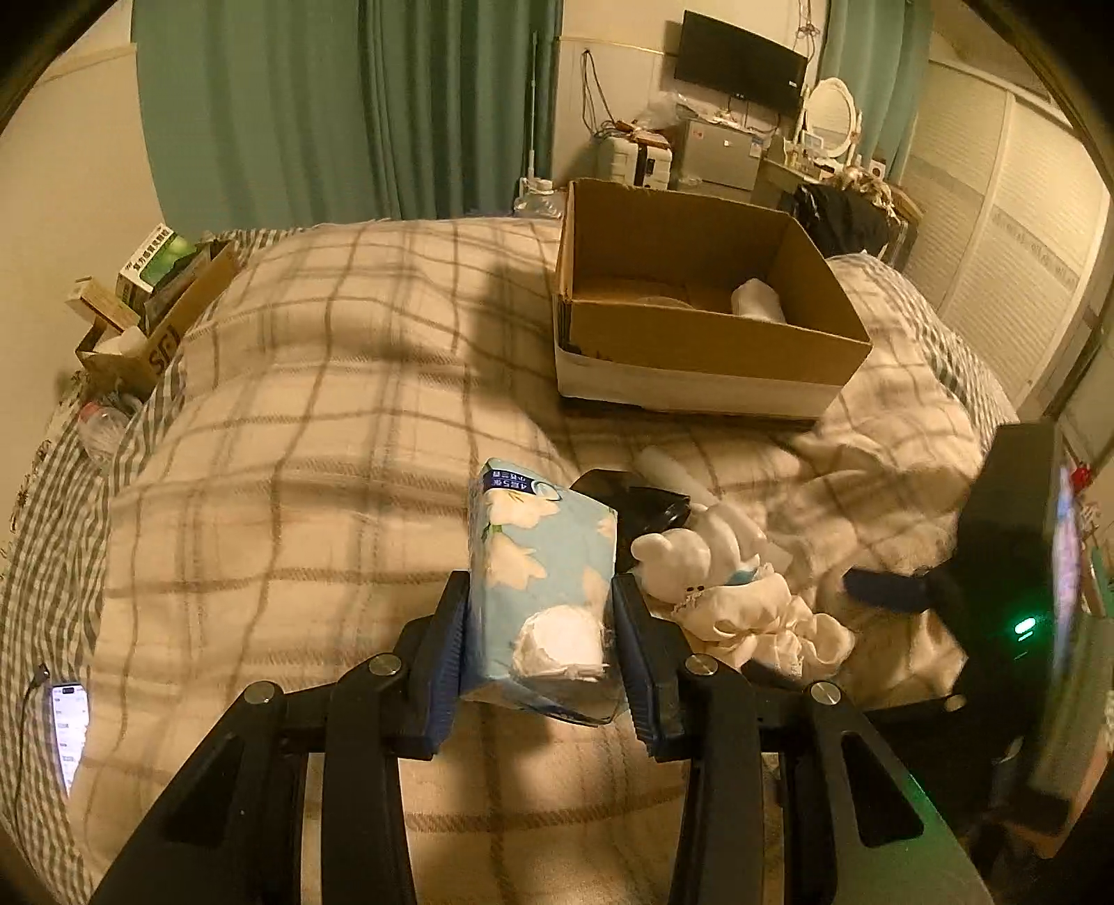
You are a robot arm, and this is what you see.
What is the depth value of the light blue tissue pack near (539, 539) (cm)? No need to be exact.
The light blue tissue pack near (539, 539) sits about 11 centimeters away.
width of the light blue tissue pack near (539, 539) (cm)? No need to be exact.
Close to 4 centimeters.
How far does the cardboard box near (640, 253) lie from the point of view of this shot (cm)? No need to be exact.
It's 37 centimeters away.
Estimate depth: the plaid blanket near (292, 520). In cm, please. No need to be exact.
Around 17 centimeters.
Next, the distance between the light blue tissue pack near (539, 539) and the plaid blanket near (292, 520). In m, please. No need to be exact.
Somewhere around 0.13 meters.
